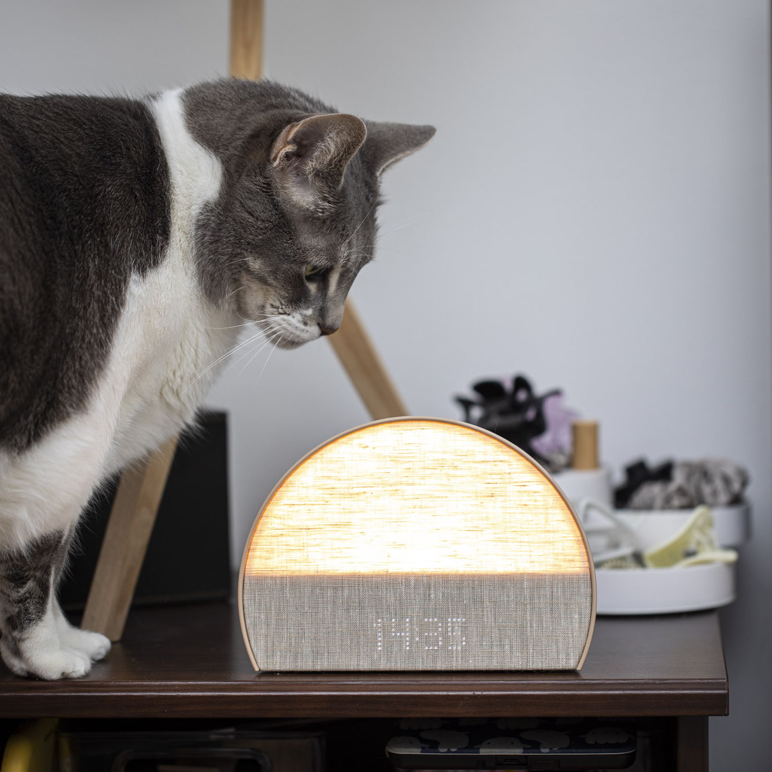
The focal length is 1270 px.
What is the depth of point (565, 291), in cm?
106.1
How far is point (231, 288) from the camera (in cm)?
68.8
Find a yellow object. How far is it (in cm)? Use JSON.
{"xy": [415, 557], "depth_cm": 65.9}
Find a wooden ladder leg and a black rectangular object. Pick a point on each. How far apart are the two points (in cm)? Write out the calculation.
Wooden ladder leg: at (126, 542), depth ≈ 76.3 cm
Black rectangular object: at (174, 530), depth ≈ 87.3 cm
Gap in the image plane ≈ 1.1 cm
Depth gap = 87.3 − 76.3 = 11.0 cm
Total distance = √(gap in the image plane² + depth gap²) = √(1.1² + 11.0²) = 11.1 cm
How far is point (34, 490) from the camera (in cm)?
63.8
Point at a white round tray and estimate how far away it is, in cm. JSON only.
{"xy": [665, 589], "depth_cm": 78.3}
